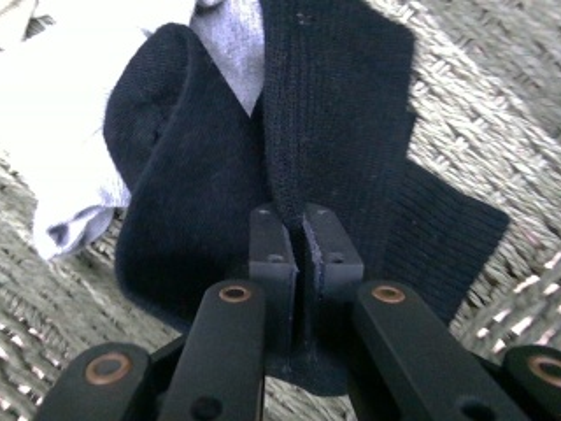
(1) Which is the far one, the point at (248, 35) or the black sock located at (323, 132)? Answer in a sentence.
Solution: When the point at (248, 35) and the black sock located at (323, 132) are compared by camera distance, the farther is the point at (248, 35).
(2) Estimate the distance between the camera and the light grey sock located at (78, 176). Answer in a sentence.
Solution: Looking through the camera, the light grey sock located at (78, 176) is about 0.130 m away.
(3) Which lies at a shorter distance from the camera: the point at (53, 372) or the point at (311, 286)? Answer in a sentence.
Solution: Comparing the point at (53, 372) with the point at (311, 286), the nearer to the camera is the point at (311, 286).
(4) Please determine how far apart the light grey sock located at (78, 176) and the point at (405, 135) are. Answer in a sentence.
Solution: The 3D distance between the light grey sock located at (78, 176) and the point at (405, 135) comes to 0.124 m.
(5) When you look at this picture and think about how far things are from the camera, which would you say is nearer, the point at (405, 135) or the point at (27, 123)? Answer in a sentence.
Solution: In this photo, of the point at (405, 135) and the point at (27, 123), the one closer to the camera is the point at (27, 123).
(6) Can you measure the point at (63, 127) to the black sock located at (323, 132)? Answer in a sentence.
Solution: The actual distance between the point at (63, 127) and the black sock located at (323, 132) is close to 0.090 m.
